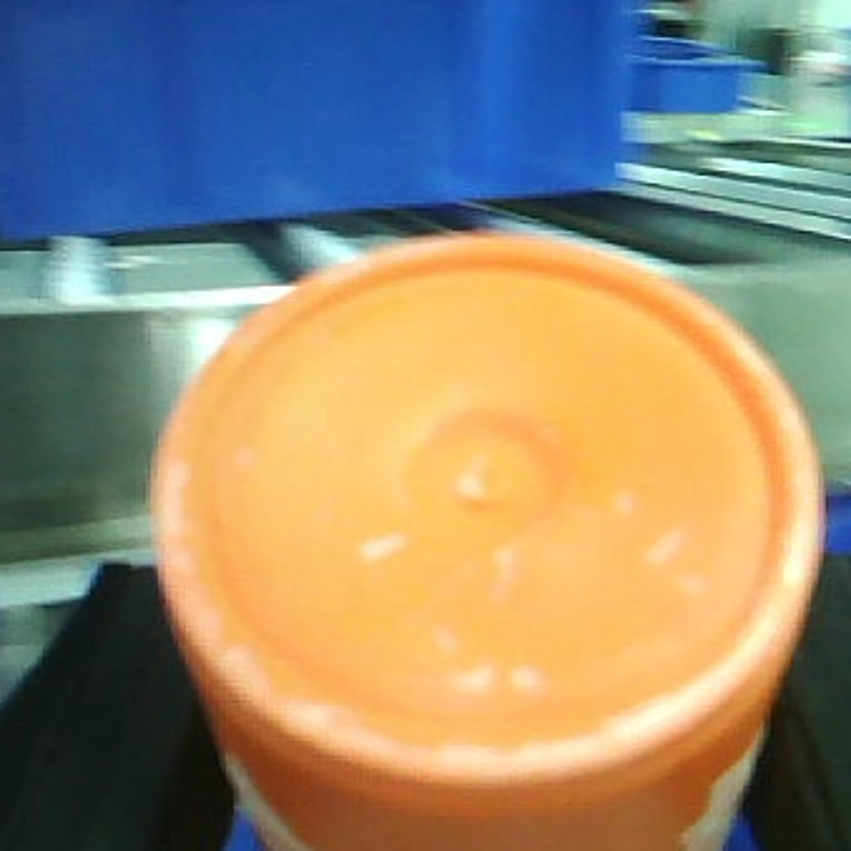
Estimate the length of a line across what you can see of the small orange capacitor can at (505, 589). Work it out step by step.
Actual span ≈ 4.3 cm
Endpoints: (161, 589), (812, 589)
Span in the image = 812 - 161 = 651 px
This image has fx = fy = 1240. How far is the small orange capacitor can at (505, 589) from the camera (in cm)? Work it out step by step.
Depth = focal length · actual span / span in the image = 1240 · 4.3 / 651 = 8.2 cm
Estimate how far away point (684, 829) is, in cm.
8.4
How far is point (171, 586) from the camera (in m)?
0.082
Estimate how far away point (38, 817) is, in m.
0.078
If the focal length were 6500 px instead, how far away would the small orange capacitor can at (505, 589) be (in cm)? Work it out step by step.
Depth = focal length · actual span / span in the image = 6500 · 4.3 / 651 = 42.9 cm
